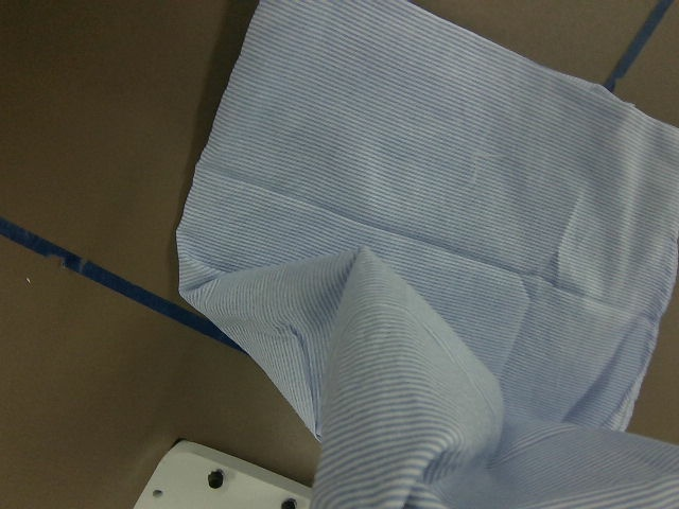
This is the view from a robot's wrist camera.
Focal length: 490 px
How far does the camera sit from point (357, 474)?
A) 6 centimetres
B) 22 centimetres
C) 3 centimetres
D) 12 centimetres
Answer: D
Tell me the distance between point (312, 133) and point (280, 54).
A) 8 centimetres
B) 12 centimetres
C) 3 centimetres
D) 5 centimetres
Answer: D
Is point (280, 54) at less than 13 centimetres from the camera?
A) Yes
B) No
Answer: B
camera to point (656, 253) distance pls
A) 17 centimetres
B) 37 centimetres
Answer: B
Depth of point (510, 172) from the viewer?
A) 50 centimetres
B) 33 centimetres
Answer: B
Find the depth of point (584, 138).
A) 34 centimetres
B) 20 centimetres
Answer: A
